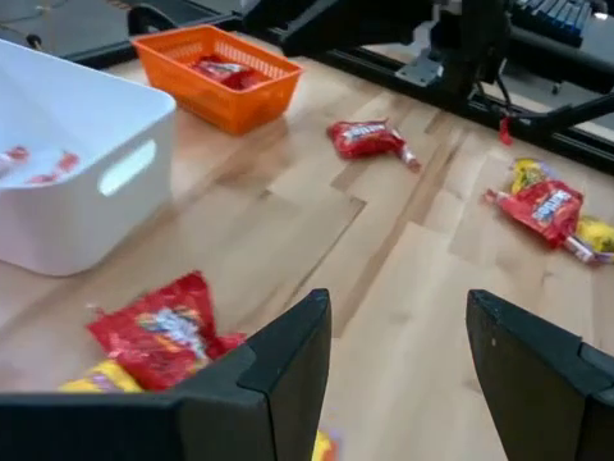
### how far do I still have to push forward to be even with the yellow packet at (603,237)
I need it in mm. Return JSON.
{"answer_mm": 294}

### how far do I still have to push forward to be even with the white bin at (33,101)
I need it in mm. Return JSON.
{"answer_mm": 259}

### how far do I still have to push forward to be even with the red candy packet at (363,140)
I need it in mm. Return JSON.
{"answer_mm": 374}

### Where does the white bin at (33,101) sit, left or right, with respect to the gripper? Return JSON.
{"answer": "left"}

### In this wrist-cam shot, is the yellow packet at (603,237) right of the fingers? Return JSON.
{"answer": true}

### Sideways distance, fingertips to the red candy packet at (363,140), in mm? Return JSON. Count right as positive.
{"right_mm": -11}

